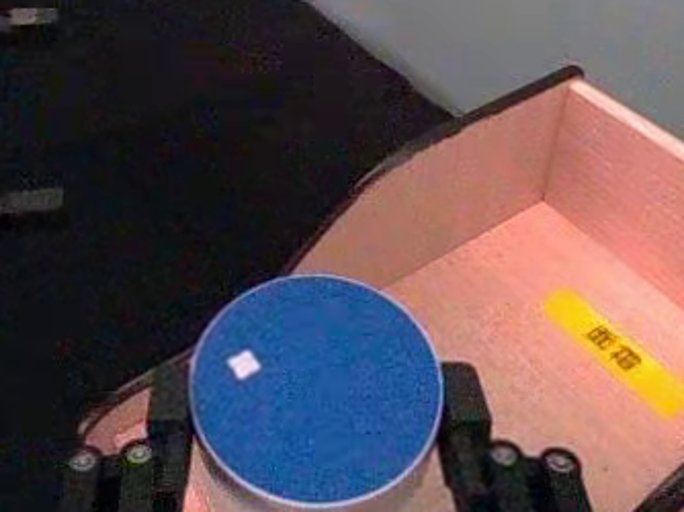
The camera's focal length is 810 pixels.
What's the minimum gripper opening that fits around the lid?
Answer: Roughly 4.7 centimetres
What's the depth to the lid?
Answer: Roughly 14.8 centimetres
